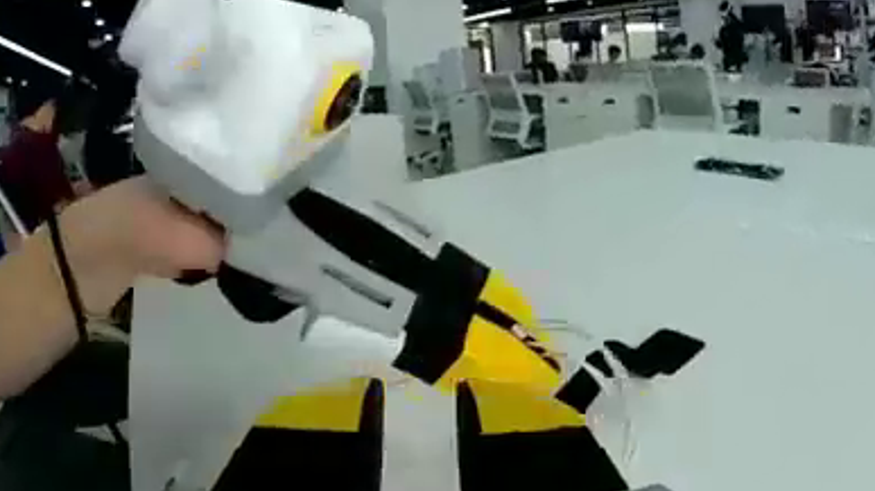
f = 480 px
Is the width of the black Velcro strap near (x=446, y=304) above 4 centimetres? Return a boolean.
False
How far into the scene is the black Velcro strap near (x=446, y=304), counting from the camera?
That's 17.4 centimetres.
